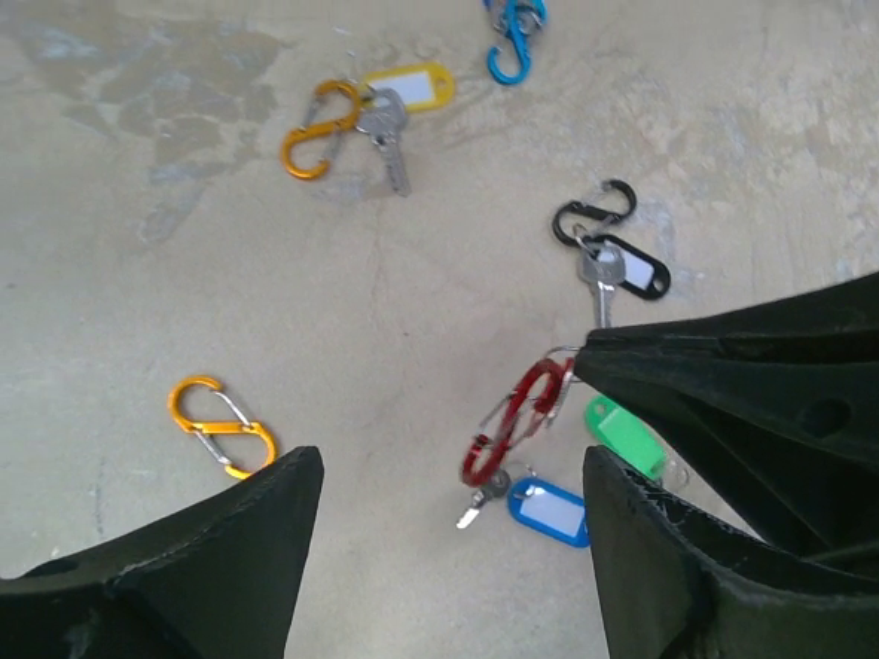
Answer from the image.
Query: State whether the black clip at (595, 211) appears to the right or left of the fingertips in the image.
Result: Right
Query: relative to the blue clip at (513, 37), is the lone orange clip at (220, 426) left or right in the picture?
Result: Left
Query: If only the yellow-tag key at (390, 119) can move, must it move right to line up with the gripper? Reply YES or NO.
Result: YES
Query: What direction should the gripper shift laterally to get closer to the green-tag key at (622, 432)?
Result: Right
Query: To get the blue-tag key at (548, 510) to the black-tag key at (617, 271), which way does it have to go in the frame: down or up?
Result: Up
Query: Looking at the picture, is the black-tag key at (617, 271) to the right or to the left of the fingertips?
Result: Right
